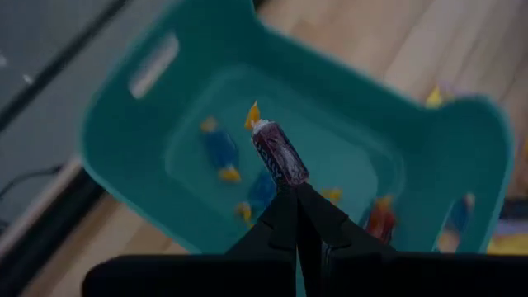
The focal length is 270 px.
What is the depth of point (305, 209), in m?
0.081
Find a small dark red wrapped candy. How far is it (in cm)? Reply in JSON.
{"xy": [279, 153], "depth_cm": 10.9}
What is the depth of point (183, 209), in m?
0.168
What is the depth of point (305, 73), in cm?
19.9
